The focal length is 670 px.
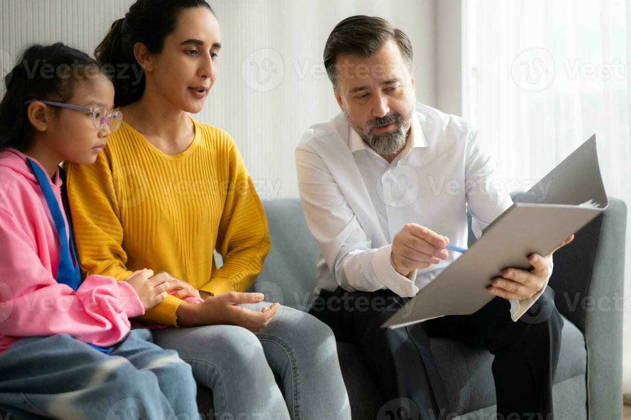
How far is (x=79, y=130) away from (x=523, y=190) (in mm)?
1757

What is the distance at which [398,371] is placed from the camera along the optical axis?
1.44m

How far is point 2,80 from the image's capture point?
1.75 meters

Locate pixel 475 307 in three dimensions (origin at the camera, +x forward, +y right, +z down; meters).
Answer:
(1.51, 0.36, 0.22)

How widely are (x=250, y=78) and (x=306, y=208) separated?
0.70 m

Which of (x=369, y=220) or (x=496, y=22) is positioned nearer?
(x=369, y=220)

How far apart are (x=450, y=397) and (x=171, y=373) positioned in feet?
2.42

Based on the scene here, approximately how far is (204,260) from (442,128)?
2.51 ft

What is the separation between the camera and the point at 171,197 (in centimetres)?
155

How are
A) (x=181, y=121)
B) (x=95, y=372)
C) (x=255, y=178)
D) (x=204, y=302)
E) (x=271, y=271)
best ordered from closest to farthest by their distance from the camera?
(x=95, y=372) < (x=204, y=302) < (x=181, y=121) < (x=271, y=271) < (x=255, y=178)

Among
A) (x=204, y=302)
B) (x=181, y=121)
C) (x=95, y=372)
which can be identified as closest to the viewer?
(x=95, y=372)

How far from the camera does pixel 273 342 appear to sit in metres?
1.38

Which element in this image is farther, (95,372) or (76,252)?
(76,252)

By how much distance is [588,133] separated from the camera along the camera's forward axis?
2490 mm

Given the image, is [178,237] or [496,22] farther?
[496,22]

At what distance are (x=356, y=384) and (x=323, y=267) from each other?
437mm

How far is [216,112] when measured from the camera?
2.24 meters

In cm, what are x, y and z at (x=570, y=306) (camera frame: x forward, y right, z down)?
(195, 73, 28)

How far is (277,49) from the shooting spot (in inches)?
94.4

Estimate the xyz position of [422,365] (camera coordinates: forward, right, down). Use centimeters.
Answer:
(148, 24, 34)

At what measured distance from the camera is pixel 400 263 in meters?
1.49

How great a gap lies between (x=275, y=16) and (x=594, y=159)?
1.39 metres

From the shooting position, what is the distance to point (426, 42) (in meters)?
2.95
